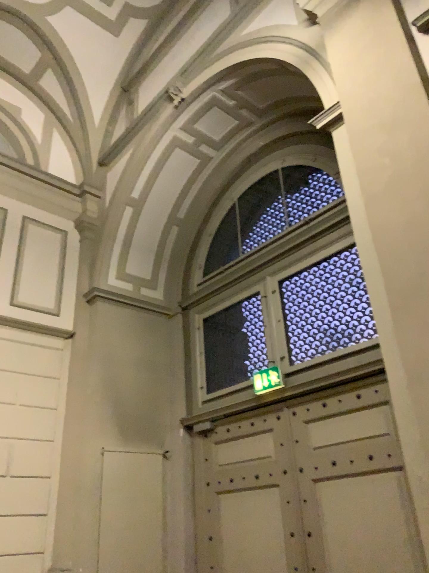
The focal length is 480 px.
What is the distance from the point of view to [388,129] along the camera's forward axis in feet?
9.74

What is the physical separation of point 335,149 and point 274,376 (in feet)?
7.43

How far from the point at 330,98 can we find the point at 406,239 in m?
1.46

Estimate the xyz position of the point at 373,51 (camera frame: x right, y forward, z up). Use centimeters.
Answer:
(109, 327, 156)

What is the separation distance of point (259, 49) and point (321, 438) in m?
3.68

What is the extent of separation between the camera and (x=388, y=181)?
9.42ft

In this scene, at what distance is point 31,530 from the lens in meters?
4.76

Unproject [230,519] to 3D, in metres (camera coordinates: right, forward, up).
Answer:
(0.17, 4.82, -2.40)

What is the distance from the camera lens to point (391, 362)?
2660 millimetres

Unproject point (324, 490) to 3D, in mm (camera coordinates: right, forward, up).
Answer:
(951, 4109, -1800)

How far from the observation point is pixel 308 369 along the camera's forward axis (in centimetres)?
453

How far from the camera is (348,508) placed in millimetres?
3887

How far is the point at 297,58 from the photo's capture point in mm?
4164

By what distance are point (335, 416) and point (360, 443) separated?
12.9 inches

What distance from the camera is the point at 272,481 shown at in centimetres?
452

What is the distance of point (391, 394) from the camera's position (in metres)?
2.67
